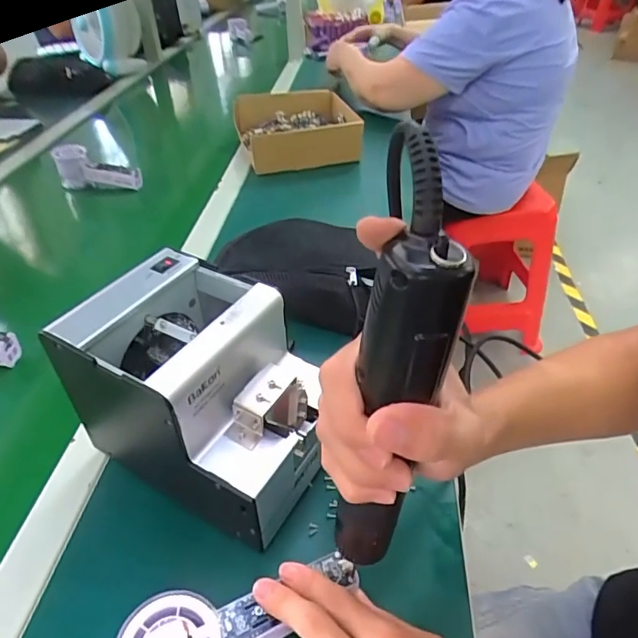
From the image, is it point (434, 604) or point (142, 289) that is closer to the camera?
point (434, 604)

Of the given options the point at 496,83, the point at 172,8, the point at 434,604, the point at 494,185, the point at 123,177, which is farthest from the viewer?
the point at 172,8

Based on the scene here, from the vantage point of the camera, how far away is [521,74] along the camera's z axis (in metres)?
1.05

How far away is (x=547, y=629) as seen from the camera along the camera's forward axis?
444 millimetres

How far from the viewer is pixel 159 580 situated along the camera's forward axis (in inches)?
15.31

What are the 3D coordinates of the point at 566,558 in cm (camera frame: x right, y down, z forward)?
(55.2, 53.4, 109.9)

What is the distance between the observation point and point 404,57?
1.04 metres

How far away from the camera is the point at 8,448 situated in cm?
52.1

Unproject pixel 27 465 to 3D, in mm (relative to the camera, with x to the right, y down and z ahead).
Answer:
(-313, 157, 528)

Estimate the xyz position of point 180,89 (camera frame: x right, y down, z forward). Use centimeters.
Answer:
(-58.7, -97.4, 209.0)

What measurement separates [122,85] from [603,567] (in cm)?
186.0

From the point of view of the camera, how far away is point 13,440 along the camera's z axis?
1.721 ft

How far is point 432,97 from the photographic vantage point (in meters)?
1.12

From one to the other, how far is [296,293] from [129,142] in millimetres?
1391

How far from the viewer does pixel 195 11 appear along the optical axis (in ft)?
7.44

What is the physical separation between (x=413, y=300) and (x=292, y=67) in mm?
1652

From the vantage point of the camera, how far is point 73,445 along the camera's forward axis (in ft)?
1.46

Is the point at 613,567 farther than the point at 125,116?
No

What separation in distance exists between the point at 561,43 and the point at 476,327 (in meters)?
0.76

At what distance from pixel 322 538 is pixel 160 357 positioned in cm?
19.3

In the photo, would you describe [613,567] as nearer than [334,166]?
No

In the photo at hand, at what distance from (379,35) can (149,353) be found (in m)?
1.40

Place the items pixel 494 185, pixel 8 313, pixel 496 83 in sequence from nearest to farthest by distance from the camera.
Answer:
1. pixel 496 83
2. pixel 494 185
3. pixel 8 313
